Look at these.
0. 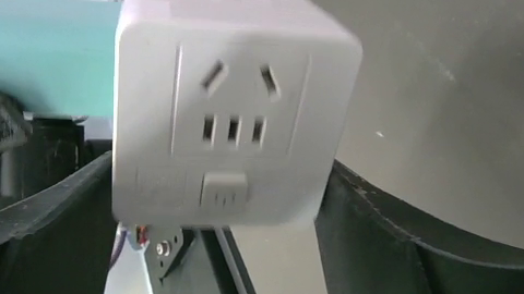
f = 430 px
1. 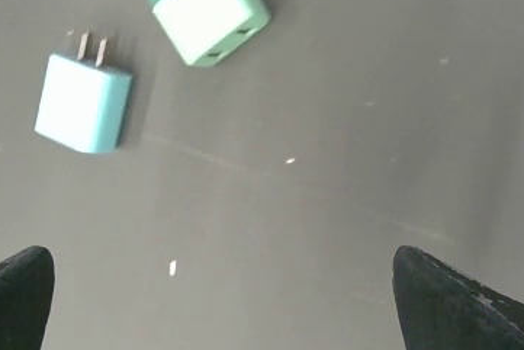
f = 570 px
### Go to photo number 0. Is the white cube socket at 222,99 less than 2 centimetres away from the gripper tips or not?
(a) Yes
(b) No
b

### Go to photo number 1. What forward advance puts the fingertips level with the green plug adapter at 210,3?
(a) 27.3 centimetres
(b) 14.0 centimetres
b

